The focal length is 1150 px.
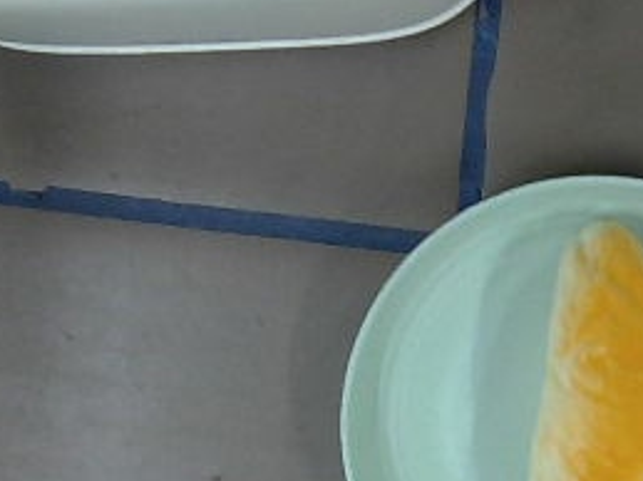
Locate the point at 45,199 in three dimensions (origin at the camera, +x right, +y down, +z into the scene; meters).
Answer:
(-0.112, -0.016, 0.493)

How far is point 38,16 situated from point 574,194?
201 millimetres

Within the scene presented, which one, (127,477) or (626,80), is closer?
(626,80)

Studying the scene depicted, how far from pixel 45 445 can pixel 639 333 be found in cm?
25.5

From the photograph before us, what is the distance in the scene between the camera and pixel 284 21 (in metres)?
0.387

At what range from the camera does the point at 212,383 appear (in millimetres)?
486

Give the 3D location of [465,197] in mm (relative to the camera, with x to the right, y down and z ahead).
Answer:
(58, -18, 461)

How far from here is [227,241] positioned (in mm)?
480

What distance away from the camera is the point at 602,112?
44.7 centimetres

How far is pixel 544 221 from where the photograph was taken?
44.3 cm

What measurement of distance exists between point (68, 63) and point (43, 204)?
5.9 cm

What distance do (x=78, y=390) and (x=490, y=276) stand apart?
0.181 meters

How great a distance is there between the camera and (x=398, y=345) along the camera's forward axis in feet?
1.497

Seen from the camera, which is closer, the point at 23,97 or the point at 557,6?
the point at 557,6

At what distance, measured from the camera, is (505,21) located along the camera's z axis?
452 millimetres

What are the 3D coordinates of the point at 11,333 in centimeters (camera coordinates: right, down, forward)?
(-12.9, 3.9, 50.0)

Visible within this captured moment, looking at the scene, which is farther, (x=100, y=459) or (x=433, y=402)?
(x=100, y=459)

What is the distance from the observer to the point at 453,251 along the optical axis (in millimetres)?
447

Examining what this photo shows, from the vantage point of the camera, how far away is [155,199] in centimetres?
48.5

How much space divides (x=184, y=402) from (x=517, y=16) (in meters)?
0.210

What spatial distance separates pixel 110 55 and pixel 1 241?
0.296ft
